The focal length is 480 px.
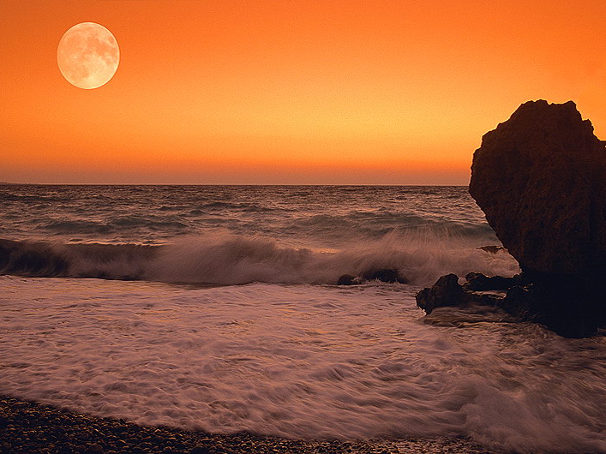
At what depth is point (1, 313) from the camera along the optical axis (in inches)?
265

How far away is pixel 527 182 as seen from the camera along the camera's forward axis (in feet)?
20.3

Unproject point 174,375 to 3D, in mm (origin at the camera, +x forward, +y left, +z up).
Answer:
(4433, 1167, -1353)

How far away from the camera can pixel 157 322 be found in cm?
634

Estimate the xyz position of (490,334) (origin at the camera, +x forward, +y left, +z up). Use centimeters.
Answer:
(575, -226, -130)

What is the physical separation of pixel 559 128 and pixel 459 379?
3.77 metres

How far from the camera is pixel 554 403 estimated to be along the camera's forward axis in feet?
12.8

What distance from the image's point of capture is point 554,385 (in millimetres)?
4248

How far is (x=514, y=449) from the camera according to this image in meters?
3.25

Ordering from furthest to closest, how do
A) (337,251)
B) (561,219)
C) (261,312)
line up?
(337,251) → (261,312) → (561,219)

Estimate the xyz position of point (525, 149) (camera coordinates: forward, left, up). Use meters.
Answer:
(6.30, -2.95, 1.02)

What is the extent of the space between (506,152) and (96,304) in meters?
6.38

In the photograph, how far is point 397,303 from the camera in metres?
8.00

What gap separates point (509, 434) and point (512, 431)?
0.06 meters

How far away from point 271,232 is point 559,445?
16.3 meters

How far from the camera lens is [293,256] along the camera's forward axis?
12.5 m

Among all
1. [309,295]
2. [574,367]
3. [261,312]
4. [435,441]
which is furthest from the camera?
[309,295]

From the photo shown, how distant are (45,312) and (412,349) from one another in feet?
16.6

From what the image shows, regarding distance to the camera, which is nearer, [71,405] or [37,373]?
[71,405]

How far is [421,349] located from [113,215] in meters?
21.3

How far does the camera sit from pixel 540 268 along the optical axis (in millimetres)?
5876

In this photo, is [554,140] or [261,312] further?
[261,312]

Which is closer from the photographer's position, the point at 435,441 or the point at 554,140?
the point at 435,441
